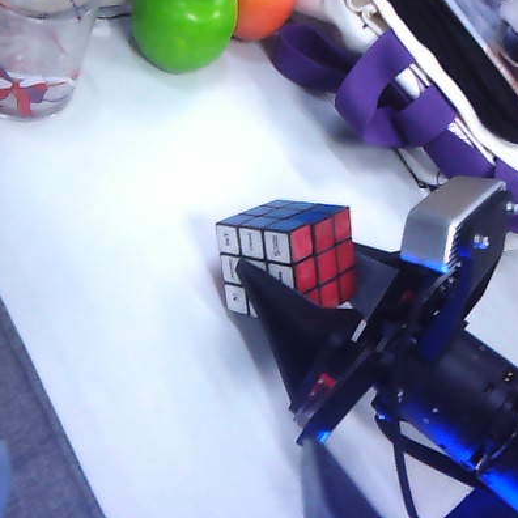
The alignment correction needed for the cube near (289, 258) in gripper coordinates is 5.1 centimeters to the right and 10.2 centimeters down.
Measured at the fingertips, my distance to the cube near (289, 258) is 23.3 centimeters.
